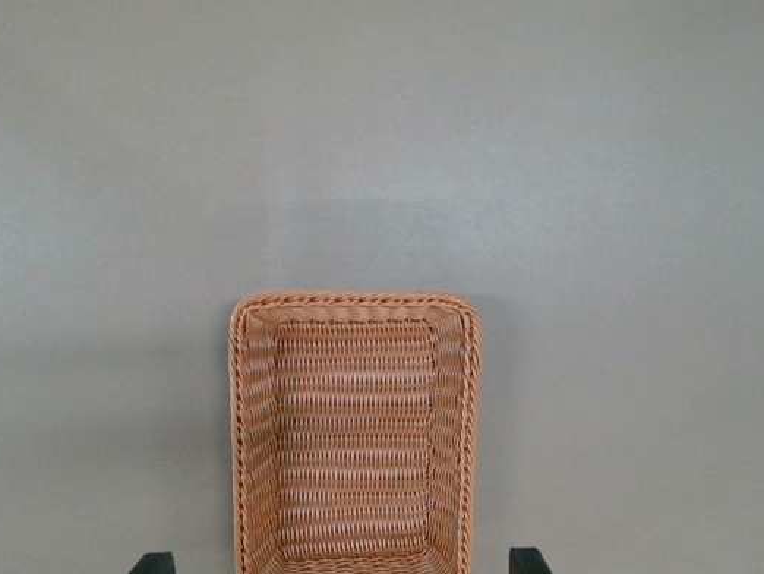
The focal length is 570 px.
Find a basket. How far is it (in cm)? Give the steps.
Pixel: (356, 384)
Edge pixels: (234, 453), (473, 453)
Span in the image = 473 − 234 = 239 px
Actual span ≈ 23.8 cm
Distance from the camera = focal length × actual span ÷ span in the image = 570 × 23.8 ÷ 239 = 56.8 cm
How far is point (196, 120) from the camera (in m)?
0.568
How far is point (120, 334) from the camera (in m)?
0.597
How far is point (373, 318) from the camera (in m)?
0.588
